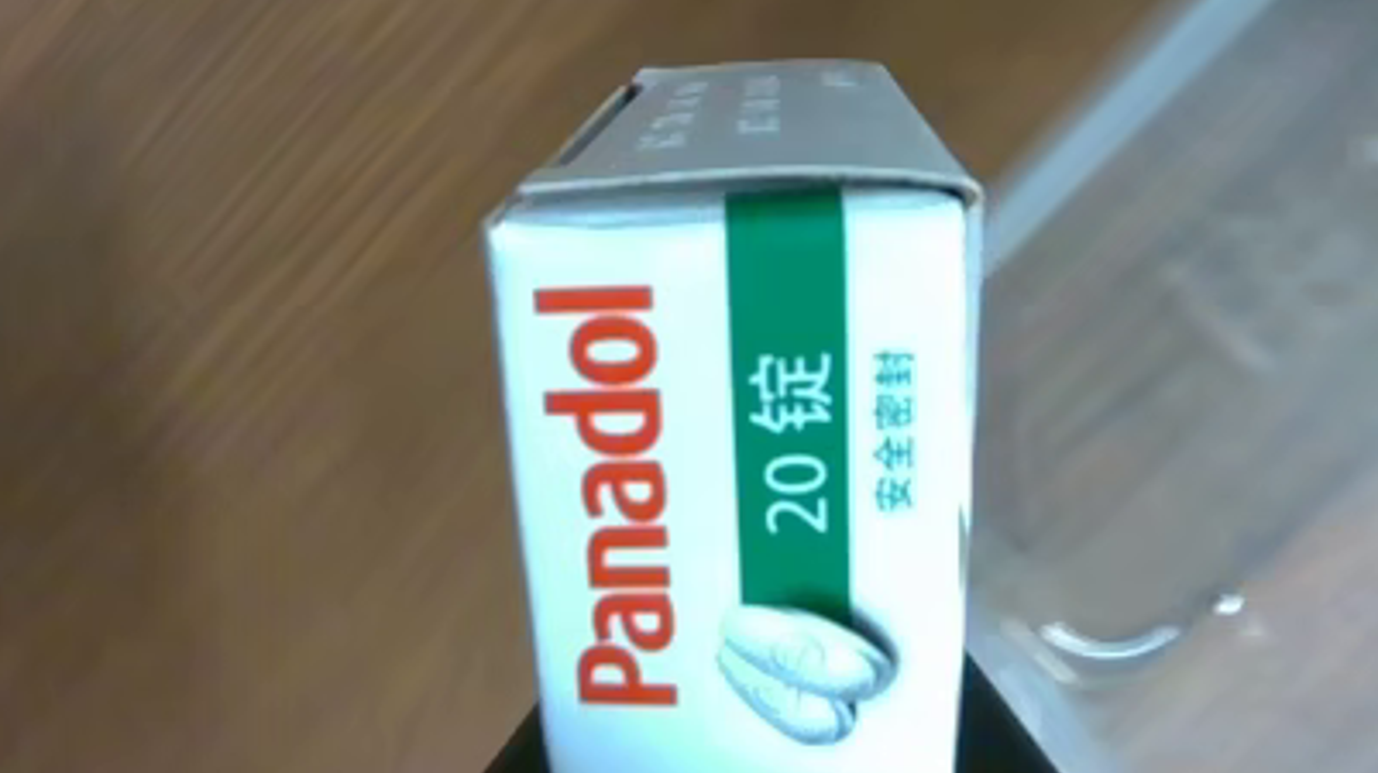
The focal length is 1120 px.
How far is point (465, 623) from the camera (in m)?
0.29
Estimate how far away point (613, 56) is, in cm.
28.2
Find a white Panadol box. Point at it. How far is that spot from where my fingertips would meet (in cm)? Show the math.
Where the fingertips would meet: at (775, 661), depth ≈ 9.5 cm
White Panadol box: at (737, 242), depth ≈ 5.4 cm
Ahead = object depth − fingertip depth = 5.4 − 9.5 = -4.1 cm
Right of the fingertips ≈ -0.1 cm
Down from the fingertips ≈ -3.5 cm
Straight-line distance = √(ahead² + right² + down²) = √((-4.1)² + (-0.1)² + (-3.5)²) = 5.4 cm
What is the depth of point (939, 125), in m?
0.28
